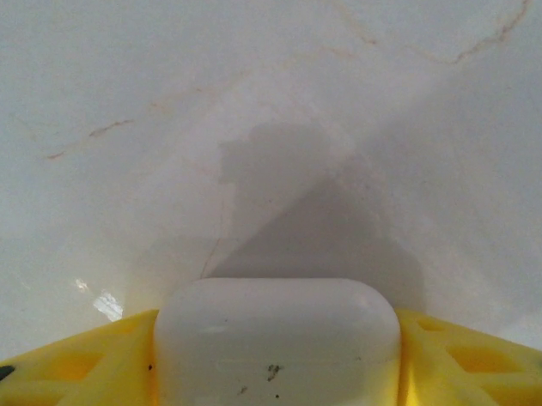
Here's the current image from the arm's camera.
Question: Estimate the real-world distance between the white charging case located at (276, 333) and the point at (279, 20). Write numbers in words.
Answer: Seven centimetres

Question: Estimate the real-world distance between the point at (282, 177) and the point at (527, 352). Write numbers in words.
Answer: Seven centimetres

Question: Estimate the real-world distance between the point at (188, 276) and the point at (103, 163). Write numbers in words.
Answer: Four centimetres

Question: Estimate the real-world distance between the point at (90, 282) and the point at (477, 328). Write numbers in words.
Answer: Eleven centimetres

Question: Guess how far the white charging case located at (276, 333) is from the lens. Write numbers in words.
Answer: Seven centimetres

